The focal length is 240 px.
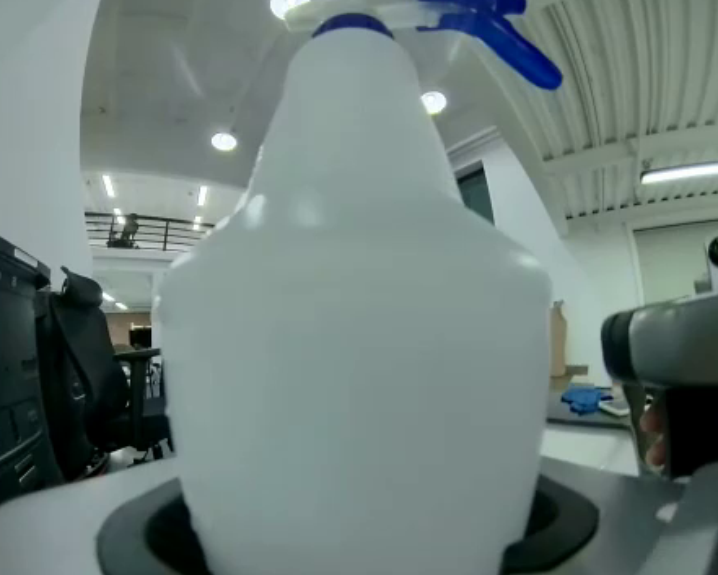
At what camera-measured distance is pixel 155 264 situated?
13.898 feet

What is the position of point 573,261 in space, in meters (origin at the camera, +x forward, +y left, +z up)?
(3.324, -3.519, 0.568)

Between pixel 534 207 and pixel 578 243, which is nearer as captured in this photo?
pixel 578 243

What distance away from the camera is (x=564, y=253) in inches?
135.85

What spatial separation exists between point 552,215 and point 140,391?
430.3 cm

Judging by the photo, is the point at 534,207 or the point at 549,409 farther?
the point at 534,207

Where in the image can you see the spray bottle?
(359, 406)

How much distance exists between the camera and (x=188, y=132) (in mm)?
4289

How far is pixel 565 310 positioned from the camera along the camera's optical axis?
3330 millimetres

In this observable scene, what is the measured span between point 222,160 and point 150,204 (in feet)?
7.680

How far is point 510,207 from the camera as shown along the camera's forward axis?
4196 millimetres

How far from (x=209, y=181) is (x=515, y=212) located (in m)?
7.009

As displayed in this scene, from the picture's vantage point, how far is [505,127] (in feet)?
5.310

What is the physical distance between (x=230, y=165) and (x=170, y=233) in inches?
83.85

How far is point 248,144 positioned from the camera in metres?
5.032

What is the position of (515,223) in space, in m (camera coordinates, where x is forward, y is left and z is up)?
(4.104, -2.845, 1.257)

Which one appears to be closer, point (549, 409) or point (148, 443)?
point (549, 409)

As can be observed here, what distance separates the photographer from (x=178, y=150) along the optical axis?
460.3cm
